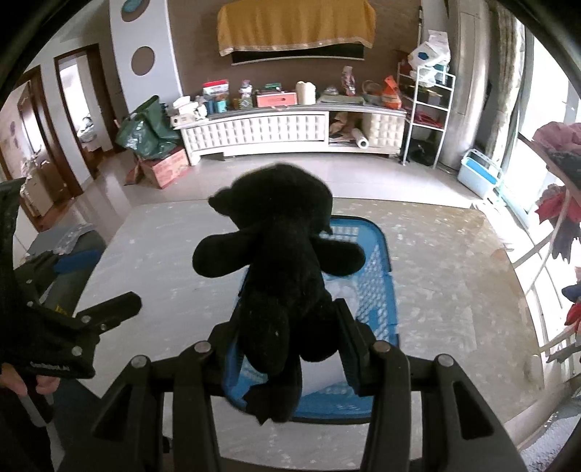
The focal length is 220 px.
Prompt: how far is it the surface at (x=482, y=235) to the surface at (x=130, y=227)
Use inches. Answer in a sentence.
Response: The surface at (x=482, y=235) and the surface at (x=130, y=227) sit about 37.6 inches from each other.

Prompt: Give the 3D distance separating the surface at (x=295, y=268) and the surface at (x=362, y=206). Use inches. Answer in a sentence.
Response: Measured point to point, the surface at (x=295, y=268) and the surface at (x=362, y=206) are 17.4 inches apart.

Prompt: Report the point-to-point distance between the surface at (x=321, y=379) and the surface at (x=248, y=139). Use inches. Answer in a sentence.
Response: Measured point to point, the surface at (x=321, y=379) and the surface at (x=248, y=139) are 62.6 inches apart.

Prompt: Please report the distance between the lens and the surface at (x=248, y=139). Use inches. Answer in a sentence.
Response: By my estimate, the surface at (x=248, y=139) is 57.2 inches from the camera.

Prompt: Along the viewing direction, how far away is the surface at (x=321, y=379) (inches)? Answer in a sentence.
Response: The range from the camera to the surface at (x=321, y=379) is 8.2 inches.

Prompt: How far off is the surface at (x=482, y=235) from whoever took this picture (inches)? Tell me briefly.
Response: The surface at (x=482, y=235) is at a depth of 16.4 inches.

